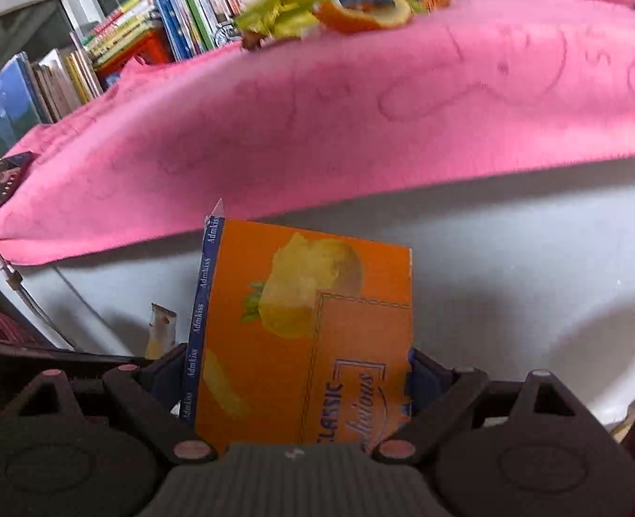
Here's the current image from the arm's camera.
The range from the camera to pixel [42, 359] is 10 centimetres.
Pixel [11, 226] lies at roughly 28 centimetres from the camera.
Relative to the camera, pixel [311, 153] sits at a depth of 18 centimetres.
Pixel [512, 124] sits 15 centimetres from the camera.
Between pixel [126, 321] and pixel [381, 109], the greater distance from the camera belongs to pixel [126, 321].
